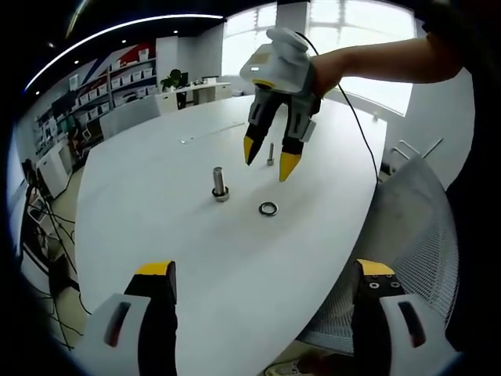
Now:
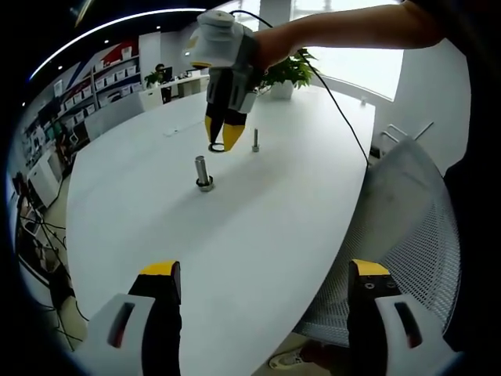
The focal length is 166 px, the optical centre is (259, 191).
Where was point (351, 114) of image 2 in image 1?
[363, 130]
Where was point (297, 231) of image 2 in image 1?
[307, 245]
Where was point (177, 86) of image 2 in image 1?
[192, 92]
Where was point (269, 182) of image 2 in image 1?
[283, 195]
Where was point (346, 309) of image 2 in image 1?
[349, 320]
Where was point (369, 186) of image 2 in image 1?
[378, 203]
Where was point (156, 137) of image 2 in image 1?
[172, 143]
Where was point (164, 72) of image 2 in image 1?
[181, 77]
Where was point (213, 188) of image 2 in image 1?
[228, 198]
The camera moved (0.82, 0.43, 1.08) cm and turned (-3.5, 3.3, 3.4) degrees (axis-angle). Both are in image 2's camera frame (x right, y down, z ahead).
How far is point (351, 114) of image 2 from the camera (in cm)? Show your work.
In image 1: (363, 130)
Lens distortion: too large to triangulate
Estimated depth ≈ 81.0 cm
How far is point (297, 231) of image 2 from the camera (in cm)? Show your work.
In image 1: (307, 245)
Lens distortion: small
Without the rotation = (307, 245) rotated by (3.5, -3.3, -3.4) degrees = (299, 231)
Disparity in x = 299 − 297 = 2 px, too small to triangulate
Estimated depth ≈ 24.4 cm
